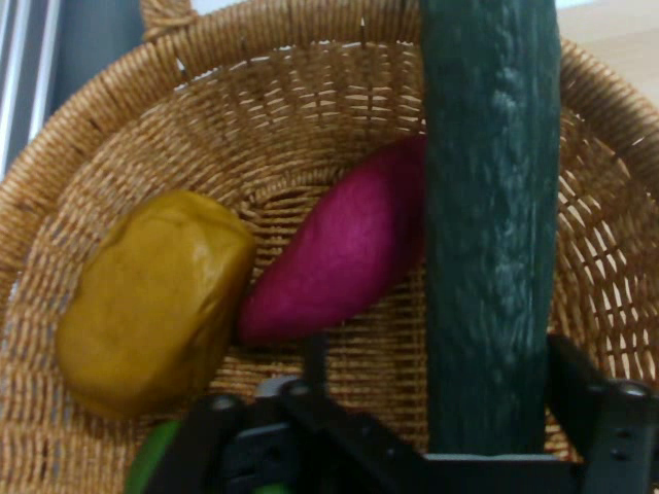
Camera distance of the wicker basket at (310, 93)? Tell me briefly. It's about 9.9 inches away.
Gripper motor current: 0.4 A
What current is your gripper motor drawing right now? My gripper motor is drawing 0.4 A.
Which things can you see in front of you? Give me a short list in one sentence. I can see a wicker basket, a yellow-brown lumpy item, a purple-pink tapered item, a long dark green cucumber, part of something bright green and my black gripper.
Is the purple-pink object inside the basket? Yes, it is.
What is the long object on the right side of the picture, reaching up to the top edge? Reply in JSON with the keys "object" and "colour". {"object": "cucumber", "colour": "dark green"}
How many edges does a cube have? A cube has 12 edges.
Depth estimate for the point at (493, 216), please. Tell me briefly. Approximately 6.6 inches.
